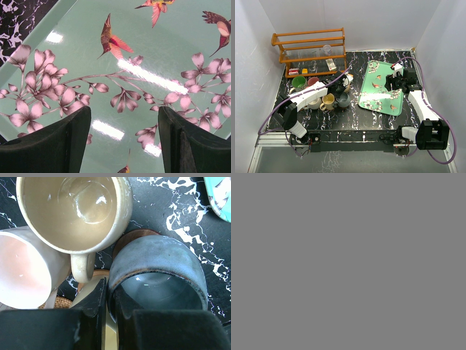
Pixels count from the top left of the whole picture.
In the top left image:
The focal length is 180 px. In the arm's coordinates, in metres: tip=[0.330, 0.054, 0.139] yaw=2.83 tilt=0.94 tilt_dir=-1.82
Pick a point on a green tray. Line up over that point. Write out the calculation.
Green tray: at (171, 36)
Where the gripper would land: (132, 104)
Error right in the picture ≈ 0.057 m
Error up in the picture ≈ 0.100 m
Picture right, in the arm's axes = (cos(yaw), sin(yaw)) = (cos(2.83), sin(2.83)) = (-0.952, 0.307)
Picture up, in the arm's axes = (-sin(yaw), cos(yaw)) = (-0.307, -0.952)
Move = error right · picture right + error up · picture up = 0.057 · (-0.952, 0.307) + 0.100 · (-0.307, -0.952) = (-0.085, -0.078) m
Target = tip + move = (0.330, 0.054) + (-0.085, -0.078) = (0.245, -0.024) m
Length of the move = √((-0.085)² + (-0.078)²) = 0.115 m
Lined up already (within 0.02 m)? 0.115 ≥ 0.02, so no
